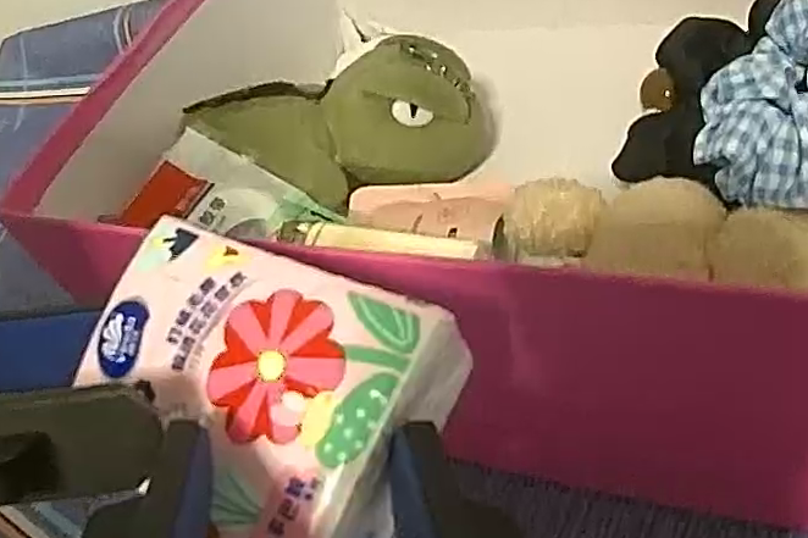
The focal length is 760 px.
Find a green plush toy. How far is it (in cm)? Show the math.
Position in the image: (402, 115)
Edge pixels: (257, 164), (473, 90)
Apparent span = sqrt((473 - 257)^2 + (164 - 90)^2) = 228 px
True span: about 9.3 cm
Depth = focal length * true span / apparent span = 760 * 9.3 / 228 = 31.0 cm
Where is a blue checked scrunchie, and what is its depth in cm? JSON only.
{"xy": [789, 115], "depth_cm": 18.0}
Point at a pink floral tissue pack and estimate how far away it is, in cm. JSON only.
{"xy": [294, 362], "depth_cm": 12.9}
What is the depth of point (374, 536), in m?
0.126
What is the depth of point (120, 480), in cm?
12.0
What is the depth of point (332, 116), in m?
0.303
